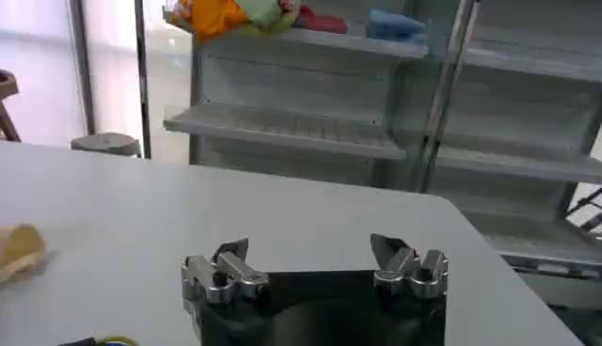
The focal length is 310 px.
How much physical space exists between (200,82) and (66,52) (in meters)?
0.836

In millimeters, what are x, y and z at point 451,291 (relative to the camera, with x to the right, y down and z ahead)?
(173, 132, 363)

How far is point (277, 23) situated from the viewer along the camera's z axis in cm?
96.2

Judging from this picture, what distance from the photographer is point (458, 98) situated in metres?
1.374

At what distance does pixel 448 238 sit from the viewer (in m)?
0.477

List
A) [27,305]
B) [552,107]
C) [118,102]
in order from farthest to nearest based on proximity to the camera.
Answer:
1. [118,102]
2. [552,107]
3. [27,305]

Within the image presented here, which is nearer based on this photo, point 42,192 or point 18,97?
point 42,192

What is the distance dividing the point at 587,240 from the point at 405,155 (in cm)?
99.4

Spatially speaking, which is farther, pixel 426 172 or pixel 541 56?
pixel 541 56

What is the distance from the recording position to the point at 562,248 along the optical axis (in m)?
1.297

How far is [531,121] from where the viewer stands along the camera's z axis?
1.431 m

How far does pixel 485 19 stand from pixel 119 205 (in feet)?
4.934

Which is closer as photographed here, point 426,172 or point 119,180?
point 119,180

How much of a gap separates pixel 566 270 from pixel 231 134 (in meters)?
1.416

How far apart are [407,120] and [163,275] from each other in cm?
110.3

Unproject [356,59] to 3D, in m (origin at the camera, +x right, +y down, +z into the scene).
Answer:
(0.224, -0.522, 1.361)

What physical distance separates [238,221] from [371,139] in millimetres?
888

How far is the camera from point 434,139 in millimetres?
1018

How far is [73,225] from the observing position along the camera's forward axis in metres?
0.390

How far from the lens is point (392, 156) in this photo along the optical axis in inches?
45.72

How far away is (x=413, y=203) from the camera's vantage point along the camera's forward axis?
0.580m

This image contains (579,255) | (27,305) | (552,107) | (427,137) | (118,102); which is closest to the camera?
(27,305)

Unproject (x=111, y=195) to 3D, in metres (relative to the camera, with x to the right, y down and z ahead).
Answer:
(-0.295, 0.024, 0.472)
